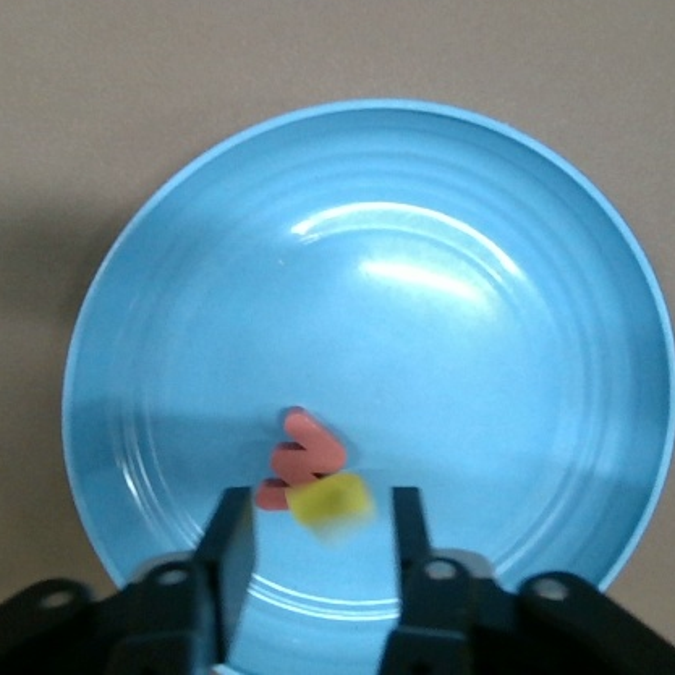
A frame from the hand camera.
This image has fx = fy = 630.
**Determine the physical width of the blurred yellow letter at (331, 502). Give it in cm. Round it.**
3cm

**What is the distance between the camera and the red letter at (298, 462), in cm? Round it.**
21cm

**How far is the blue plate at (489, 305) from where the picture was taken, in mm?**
217mm

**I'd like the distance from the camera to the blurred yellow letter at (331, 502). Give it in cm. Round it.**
21cm

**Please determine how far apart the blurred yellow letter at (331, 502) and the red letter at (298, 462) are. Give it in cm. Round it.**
2cm

